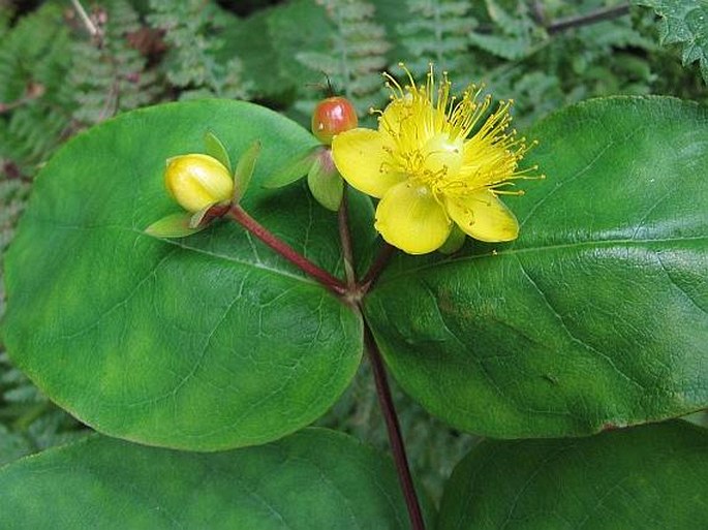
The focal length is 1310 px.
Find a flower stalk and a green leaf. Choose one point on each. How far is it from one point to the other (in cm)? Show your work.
Flower stalk: at (285, 250), depth ≈ 18.7 cm
Green leaf: at (177, 295), depth ≈ 19.0 cm
Difference in the image plane ≈ 1.7 cm
Depth difference = 19.0 - 18.7 = 0.3 cm
Straight-line distance = √(difference in the image plane² + depth difference²) = √(1.7² + 0.3²) = 1.7 cm
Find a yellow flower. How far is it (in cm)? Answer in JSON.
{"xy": [435, 166], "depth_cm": 18.2}
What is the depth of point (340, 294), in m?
0.193
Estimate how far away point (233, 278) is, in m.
0.190
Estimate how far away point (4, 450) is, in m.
0.237
